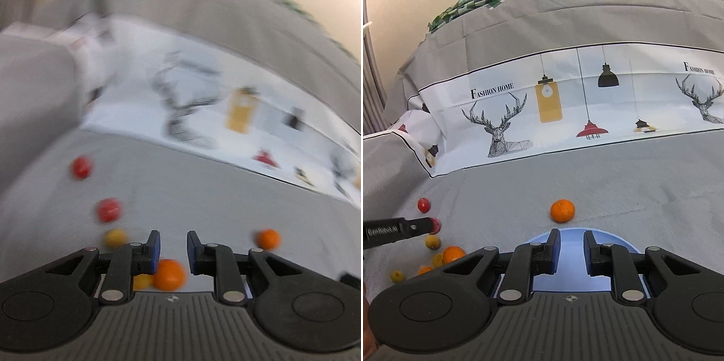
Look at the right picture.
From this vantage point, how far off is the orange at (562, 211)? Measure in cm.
Approx. 31cm
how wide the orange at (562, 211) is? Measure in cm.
Approx. 4cm
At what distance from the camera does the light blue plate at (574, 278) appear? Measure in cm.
Approx. 24cm
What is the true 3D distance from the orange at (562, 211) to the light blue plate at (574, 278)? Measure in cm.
Approx. 11cm
